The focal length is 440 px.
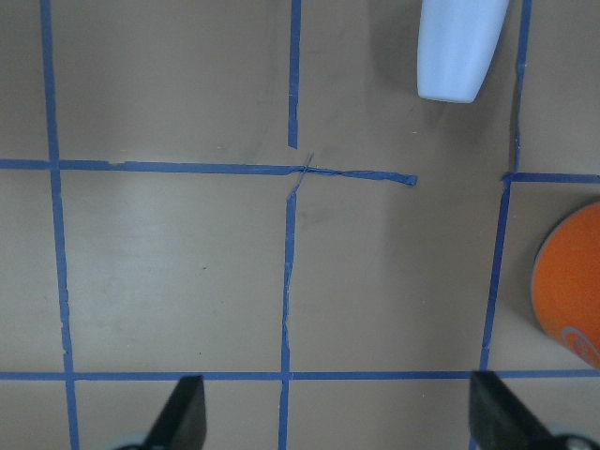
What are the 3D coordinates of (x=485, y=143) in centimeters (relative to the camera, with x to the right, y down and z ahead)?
(19.9, -9.0, 47.2)

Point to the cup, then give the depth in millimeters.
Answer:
(459,52), 392 millimeters

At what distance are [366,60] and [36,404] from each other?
53.2 cm

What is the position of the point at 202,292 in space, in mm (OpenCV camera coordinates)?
(-110, 74, 485)

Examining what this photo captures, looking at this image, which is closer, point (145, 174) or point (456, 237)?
point (145, 174)

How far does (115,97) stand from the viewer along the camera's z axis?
1.436 feet

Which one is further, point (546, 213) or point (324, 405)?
point (324, 405)

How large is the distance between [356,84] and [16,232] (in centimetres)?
39.0

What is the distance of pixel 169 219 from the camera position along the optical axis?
18.35 inches

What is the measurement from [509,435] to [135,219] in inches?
16.63

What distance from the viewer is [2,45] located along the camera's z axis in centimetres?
42.2

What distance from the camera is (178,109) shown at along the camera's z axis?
44.4 centimetres

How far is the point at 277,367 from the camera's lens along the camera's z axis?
0.51m

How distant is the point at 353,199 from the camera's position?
1.556 feet

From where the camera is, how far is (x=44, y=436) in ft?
1.67

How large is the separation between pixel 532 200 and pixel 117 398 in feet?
1.73

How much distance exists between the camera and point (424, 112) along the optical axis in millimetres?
461

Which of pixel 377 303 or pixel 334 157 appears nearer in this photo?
pixel 334 157
